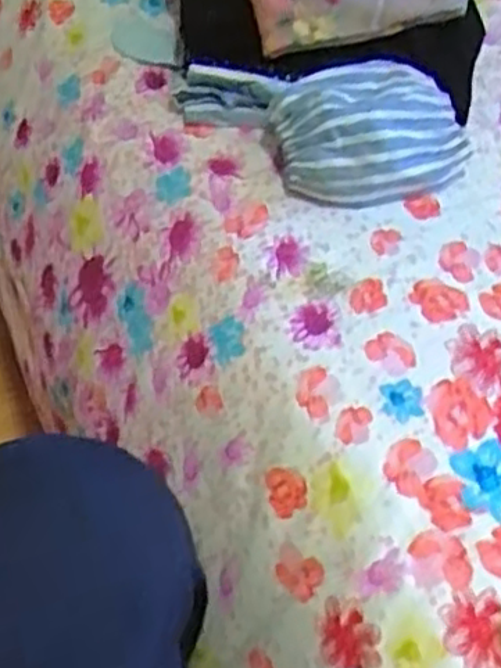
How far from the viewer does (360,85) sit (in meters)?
0.56

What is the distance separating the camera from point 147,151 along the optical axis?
59.9 cm

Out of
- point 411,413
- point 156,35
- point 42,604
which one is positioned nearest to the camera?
point 42,604

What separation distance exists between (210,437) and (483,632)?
18.4 cm

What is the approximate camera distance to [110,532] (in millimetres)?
438

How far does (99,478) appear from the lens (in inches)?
17.15

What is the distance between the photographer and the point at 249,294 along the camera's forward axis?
53.2cm

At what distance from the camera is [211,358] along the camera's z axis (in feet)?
1.73

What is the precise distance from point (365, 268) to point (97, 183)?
206 mm

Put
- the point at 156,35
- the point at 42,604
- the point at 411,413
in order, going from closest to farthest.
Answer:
the point at 42,604 → the point at 411,413 → the point at 156,35

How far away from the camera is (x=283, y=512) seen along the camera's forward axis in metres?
0.48

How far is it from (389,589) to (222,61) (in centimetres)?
36.0

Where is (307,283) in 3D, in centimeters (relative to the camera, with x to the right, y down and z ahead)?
(3.4, -3.1, 52.7)

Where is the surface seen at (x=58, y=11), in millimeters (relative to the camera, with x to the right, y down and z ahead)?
(-156, -262, 680)

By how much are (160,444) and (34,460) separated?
0.14 m

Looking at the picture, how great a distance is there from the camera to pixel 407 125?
1.806 feet

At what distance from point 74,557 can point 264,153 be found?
29.4 cm

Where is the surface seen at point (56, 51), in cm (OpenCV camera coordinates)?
(-15.2, -22.1, 65.6)

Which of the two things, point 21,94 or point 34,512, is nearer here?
point 34,512

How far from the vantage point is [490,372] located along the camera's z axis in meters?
0.50

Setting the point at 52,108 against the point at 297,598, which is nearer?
the point at 297,598

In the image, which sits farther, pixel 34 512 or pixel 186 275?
pixel 186 275

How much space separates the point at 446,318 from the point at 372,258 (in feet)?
0.19
